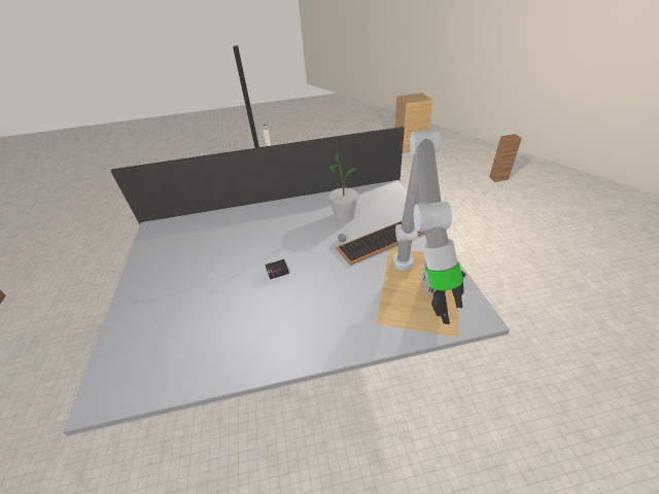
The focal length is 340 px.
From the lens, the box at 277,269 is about 1.4 m away.
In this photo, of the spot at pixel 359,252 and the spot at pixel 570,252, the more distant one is the spot at pixel 570,252.
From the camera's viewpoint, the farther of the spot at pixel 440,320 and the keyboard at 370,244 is the keyboard at 370,244.
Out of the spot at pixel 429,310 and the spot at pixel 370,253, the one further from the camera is the spot at pixel 370,253.
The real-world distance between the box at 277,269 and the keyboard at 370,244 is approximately 0.4 m.
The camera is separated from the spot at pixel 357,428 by 1.5 m.
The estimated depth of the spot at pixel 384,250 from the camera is 1.5 m.
